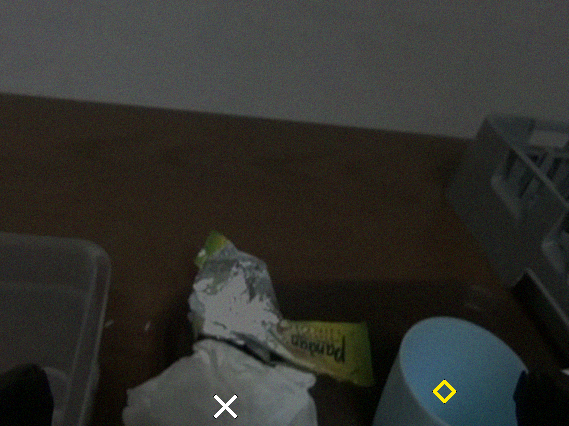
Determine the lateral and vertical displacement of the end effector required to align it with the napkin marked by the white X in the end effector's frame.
Adjust 3.6 centimetres to the left and 15.6 centimetres down.

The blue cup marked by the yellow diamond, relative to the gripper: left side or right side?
Confirmed: right.

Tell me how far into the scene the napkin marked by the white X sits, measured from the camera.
About 29.0 centimetres from the camera.

